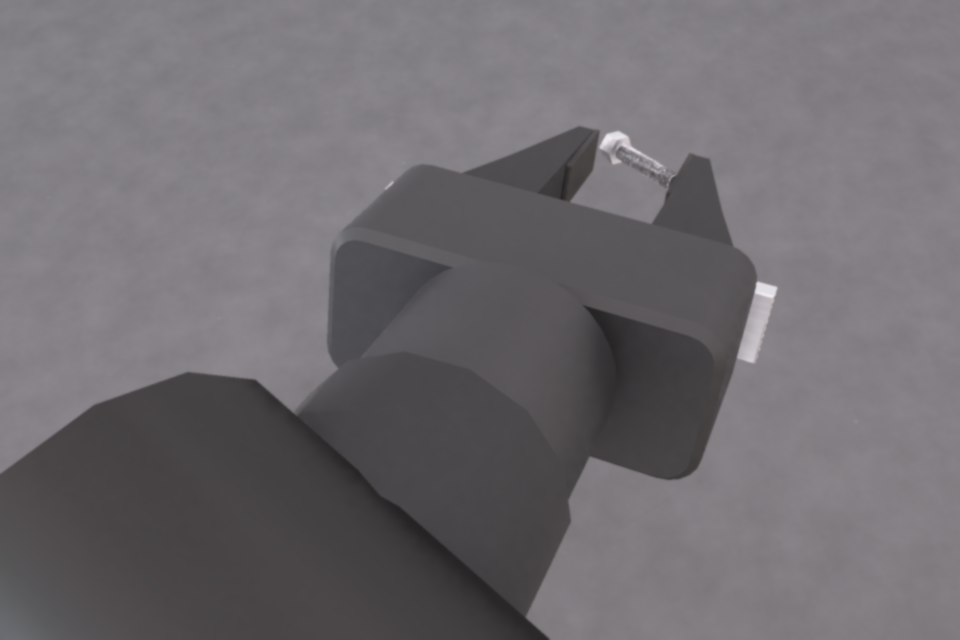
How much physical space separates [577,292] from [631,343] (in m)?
0.018

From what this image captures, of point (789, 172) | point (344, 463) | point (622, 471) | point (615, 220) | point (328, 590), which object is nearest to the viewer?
point (328, 590)

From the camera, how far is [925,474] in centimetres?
149.8

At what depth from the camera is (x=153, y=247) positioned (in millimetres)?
1797

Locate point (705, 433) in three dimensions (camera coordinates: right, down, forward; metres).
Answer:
(0.055, 0.028, 0.291)

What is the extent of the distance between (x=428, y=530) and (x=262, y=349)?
1491mm

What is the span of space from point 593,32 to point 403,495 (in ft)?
6.399

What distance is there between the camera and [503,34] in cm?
207.8

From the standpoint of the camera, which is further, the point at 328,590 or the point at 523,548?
the point at 523,548

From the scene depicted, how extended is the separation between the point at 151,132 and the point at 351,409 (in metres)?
1.837

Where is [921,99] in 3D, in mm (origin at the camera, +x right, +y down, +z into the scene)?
(720, -360, 1930)

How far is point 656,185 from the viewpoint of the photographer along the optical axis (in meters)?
1.834

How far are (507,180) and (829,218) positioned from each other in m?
1.512

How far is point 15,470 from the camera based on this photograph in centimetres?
18.7

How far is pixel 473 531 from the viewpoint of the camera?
0.695 feet

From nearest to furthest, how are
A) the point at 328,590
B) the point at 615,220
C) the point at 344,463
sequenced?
the point at 328,590 → the point at 344,463 → the point at 615,220

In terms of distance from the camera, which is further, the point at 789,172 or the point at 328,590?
the point at 789,172

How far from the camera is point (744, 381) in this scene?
1.598 metres

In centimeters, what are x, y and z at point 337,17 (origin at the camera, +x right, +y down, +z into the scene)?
(-25.6, -54.4, 212.8)

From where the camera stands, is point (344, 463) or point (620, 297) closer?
point (344, 463)

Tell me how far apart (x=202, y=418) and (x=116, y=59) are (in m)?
2.029

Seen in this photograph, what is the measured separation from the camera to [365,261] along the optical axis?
11.83 inches

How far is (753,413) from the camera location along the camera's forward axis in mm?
1566
